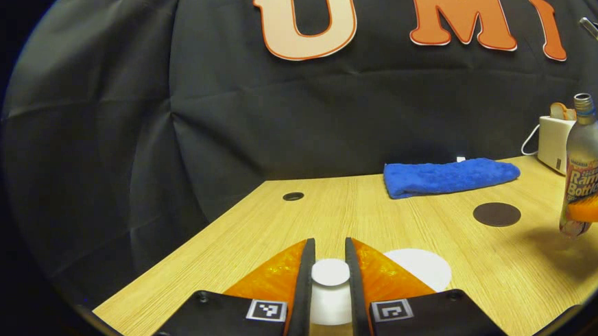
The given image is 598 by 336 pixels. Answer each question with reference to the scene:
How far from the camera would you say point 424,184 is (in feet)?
1.406

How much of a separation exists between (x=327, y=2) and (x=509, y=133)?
712 millimetres

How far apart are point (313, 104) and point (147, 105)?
0.492 meters

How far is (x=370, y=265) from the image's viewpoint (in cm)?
10.6

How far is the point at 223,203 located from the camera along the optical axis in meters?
0.734

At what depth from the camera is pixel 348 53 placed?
0.495 meters

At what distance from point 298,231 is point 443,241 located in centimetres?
25.0

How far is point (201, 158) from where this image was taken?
67.0 cm

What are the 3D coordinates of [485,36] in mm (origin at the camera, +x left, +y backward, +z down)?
(-503, -323, -403)

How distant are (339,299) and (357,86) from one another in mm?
561

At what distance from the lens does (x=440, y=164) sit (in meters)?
0.518

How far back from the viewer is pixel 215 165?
683 millimetres

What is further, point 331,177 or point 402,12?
point 331,177

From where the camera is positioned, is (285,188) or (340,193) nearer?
(340,193)

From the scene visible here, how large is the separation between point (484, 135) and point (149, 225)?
3.327ft

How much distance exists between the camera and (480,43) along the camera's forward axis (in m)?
0.347

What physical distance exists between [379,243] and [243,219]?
290mm

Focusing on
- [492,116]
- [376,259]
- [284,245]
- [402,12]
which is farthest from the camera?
[492,116]

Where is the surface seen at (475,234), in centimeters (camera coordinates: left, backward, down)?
(-26.6, -24.5, 12.7)

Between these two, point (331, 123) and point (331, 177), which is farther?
point (331, 177)

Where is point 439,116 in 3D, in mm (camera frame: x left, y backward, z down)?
(-382, -496, -154)

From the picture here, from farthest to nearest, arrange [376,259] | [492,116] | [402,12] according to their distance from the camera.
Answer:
[492,116] > [402,12] > [376,259]

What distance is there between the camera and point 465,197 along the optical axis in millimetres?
360
